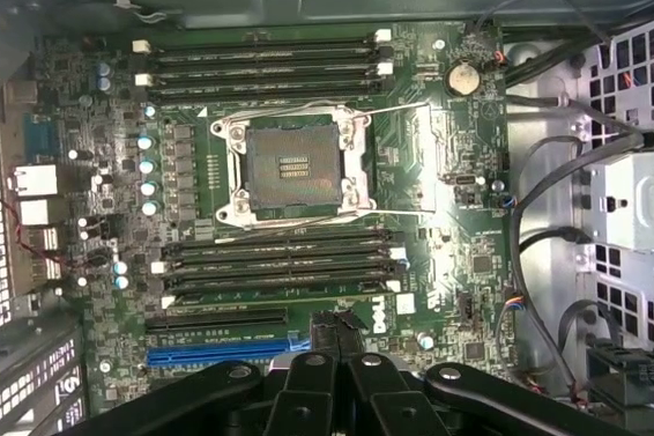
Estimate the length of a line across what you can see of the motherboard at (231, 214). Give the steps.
Physical size ≈ 30.2 cm
Opposite edges: (28, 229), (510, 194)
Apparent size = √((510 - 28)² + (229 - 194)²) = 483 px
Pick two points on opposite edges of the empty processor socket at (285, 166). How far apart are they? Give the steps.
Physical size ≈ 8.5 cm
Opposite edges: (227, 170), (361, 162)
Apparent size = √((361 - 227)² + (170 - 162)²) = 134 px
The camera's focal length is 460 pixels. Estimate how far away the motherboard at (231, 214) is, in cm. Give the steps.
Depth = focal length × physical size / apparent size = 460 × 30.2 / 483 = 28.8 cm
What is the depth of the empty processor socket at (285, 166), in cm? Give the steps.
Depth = focal length × physical size / apparent size = 460 × 8.5 / 134 = 29.2 cm
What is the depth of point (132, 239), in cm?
28.9
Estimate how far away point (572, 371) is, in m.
0.304
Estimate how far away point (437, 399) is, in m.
0.097
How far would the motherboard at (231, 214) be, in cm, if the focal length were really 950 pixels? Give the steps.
Depth = focal length × physical size / apparent size = 950 × 30.2 / 483 = 59.4 cm
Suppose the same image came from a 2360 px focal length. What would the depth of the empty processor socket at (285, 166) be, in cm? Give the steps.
Depth = focal length × physical size / apparent size = 2360 × 8.5 / 134 = 149.7 cm
